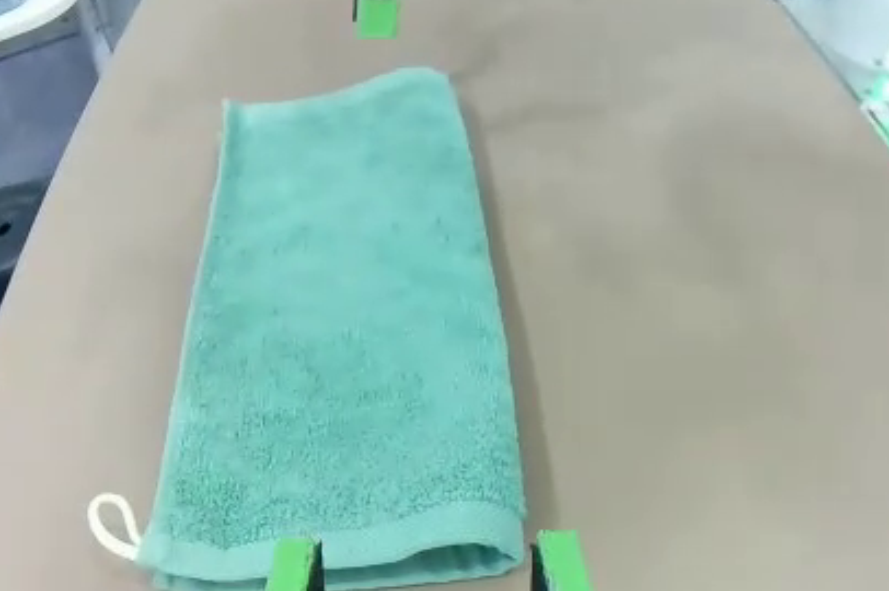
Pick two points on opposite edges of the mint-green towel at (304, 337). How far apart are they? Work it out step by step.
Real size ≈ 17.0 cm
Edge pixels: (184, 350), (500, 318)
Size in pixels = √((500 − 184)² + (350 − 318)²) = 318 px
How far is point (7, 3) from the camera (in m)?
0.829
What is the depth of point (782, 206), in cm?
43.3
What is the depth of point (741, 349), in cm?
37.5
